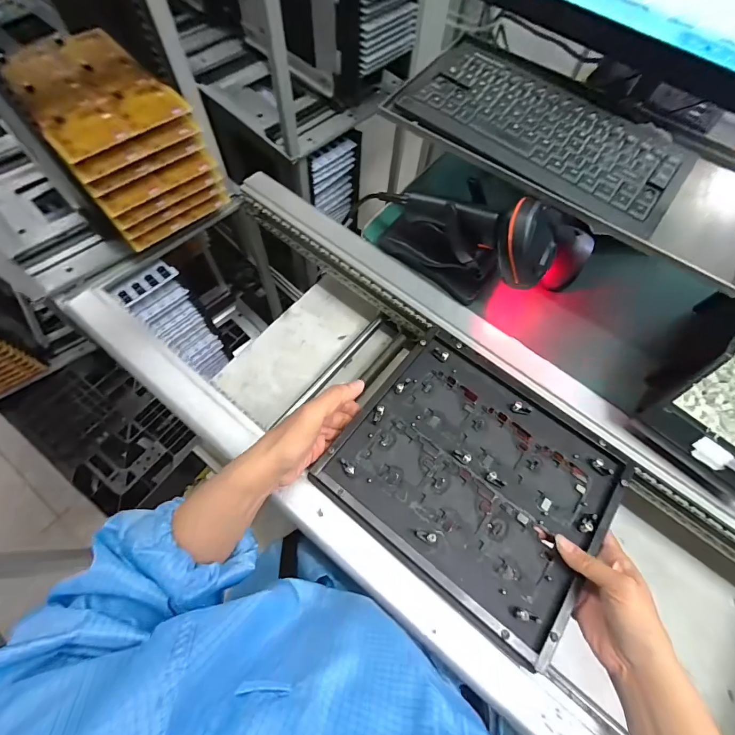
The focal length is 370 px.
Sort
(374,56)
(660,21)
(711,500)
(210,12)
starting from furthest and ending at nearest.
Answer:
(210,12) > (374,56) > (711,500) > (660,21)

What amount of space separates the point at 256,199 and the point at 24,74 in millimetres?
265

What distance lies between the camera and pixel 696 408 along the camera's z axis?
42.1cm

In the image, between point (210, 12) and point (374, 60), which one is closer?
point (374, 60)

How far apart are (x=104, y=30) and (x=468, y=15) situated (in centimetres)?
43.6

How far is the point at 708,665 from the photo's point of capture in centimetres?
43.4

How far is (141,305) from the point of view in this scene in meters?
0.591

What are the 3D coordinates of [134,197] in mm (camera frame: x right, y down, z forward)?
(-276, -201, 437)

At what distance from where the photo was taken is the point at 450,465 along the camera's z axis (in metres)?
0.399

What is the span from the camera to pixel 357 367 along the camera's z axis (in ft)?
1.860

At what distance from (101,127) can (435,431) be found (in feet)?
1.595

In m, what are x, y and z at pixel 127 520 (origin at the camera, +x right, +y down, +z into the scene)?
(-0.213, 0.136, 0.327)

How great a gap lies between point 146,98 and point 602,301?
0.590 metres

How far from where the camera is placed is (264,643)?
0.859ft

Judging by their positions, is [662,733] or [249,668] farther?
[662,733]

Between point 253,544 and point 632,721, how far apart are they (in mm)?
347

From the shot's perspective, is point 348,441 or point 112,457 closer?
point 348,441

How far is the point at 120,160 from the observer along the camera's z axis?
40.1cm

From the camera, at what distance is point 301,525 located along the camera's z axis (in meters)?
0.371

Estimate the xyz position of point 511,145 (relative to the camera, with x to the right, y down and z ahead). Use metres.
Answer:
(0.150, -0.231, 0.383)

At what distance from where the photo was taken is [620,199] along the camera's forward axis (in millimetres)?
357

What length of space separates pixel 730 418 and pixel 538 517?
26.4cm

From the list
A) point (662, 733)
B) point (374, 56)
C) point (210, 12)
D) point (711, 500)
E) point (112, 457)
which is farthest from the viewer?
point (112, 457)
